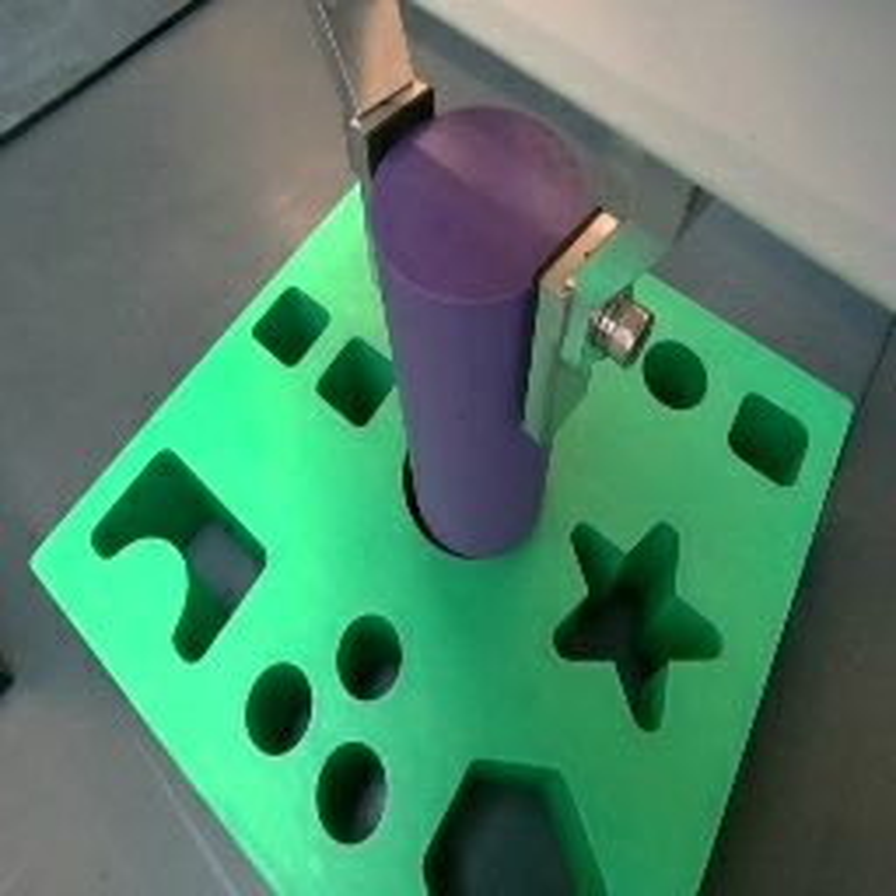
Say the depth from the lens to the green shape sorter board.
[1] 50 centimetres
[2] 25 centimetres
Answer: 2
